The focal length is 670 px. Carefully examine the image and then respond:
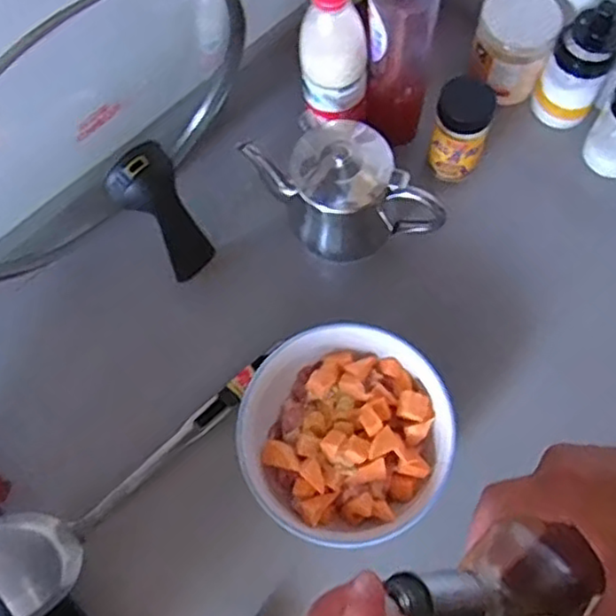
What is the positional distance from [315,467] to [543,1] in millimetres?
539

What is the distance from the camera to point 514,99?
74.3 centimetres

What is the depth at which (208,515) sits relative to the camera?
0.625 metres

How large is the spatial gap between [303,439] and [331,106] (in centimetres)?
32.3

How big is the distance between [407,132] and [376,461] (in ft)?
1.346

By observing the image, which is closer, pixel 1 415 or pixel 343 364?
pixel 343 364

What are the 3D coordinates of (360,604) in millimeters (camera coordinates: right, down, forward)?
(21, 118, 274)

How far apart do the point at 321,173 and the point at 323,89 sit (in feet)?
0.321

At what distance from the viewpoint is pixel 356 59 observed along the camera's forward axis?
2.006 feet

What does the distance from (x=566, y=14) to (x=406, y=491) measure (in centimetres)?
51.9

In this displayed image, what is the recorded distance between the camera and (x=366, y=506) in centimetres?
57.4

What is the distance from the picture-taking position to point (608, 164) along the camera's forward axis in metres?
0.702

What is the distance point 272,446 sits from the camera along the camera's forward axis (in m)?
0.603

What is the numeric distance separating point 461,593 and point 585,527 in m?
0.087

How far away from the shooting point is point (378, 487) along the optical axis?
1.927 ft

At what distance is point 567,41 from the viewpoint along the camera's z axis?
643mm

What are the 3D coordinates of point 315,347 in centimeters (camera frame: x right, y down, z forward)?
(0.8, 3.5, 60.0)

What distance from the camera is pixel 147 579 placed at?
0.613m

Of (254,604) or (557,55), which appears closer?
(254,604)

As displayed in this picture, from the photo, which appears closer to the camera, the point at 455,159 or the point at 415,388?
the point at 415,388

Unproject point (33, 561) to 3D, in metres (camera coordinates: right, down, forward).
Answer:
(-0.222, 0.205, 0.571)

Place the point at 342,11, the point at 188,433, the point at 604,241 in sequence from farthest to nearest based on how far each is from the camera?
the point at 604,241 → the point at 188,433 → the point at 342,11

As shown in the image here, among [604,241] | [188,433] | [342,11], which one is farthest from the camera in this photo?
[604,241]
